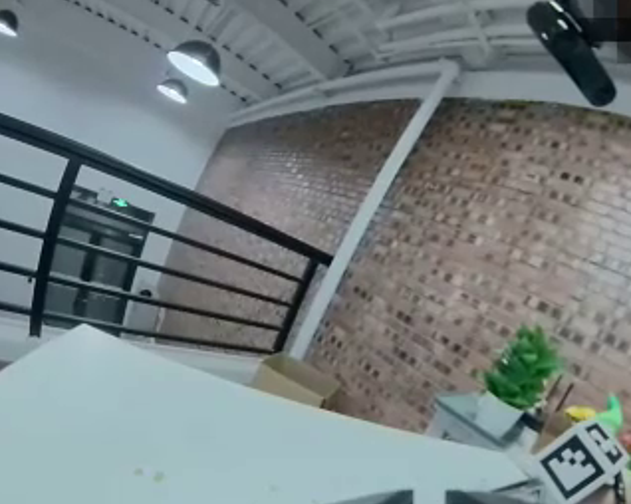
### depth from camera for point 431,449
39.8 cm

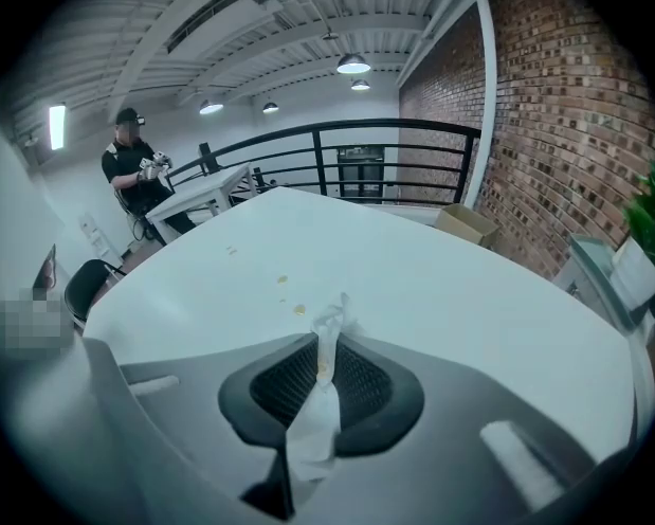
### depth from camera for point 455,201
120.7 cm

